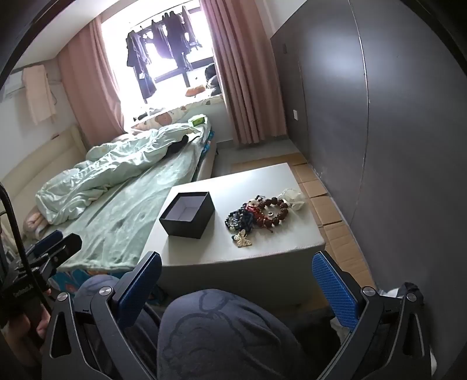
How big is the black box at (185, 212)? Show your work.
Real size: about 12.7 cm
Edge pixels: (164, 210), (211, 216)
Apparent size = sqrt((211 - 164)^2 + (216 - 210)^2) = 47 px
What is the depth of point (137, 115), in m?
2.18
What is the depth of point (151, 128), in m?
1.84
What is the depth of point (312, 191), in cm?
111.6
